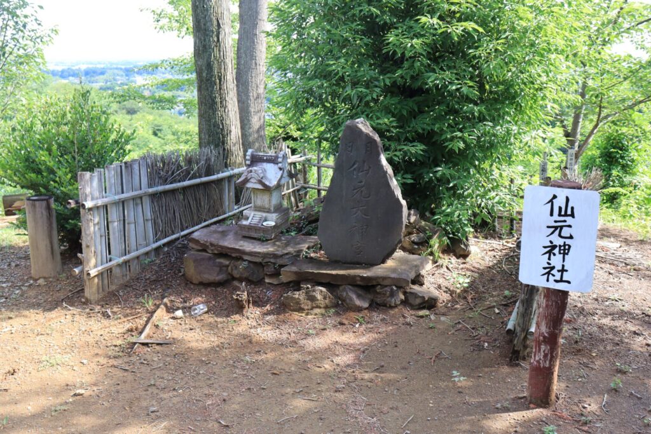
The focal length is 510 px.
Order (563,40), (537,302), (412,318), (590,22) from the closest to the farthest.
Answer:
(537,302)
(412,318)
(563,40)
(590,22)

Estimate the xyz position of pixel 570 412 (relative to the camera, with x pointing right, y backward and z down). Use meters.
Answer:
(1.74, -3.62, 1.39)

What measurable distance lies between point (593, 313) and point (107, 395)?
4595 millimetres

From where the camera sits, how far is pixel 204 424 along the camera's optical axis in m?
3.72

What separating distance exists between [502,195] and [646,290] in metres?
1.95

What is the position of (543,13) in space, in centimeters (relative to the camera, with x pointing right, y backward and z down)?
(256, -596, -239)

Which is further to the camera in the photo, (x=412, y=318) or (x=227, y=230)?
(x=227, y=230)

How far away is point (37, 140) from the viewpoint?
20.9 ft

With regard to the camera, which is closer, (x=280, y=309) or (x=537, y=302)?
(x=537, y=302)

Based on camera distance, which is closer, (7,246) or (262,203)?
(262,203)

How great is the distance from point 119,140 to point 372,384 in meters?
4.80

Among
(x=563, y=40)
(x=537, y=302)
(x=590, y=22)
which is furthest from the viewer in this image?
(x=590, y=22)

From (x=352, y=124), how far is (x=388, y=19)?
1.60 meters

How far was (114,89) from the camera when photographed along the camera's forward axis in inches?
779

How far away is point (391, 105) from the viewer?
6316 millimetres

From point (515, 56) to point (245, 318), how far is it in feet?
13.9

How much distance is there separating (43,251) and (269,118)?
8.68 m

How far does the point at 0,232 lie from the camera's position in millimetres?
8953

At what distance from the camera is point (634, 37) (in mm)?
11711

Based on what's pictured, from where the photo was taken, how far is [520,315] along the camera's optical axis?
4246 millimetres

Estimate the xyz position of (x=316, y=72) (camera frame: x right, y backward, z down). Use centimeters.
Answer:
(-12, -667, -189)

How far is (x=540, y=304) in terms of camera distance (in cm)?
357

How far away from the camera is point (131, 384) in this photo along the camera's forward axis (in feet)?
14.0
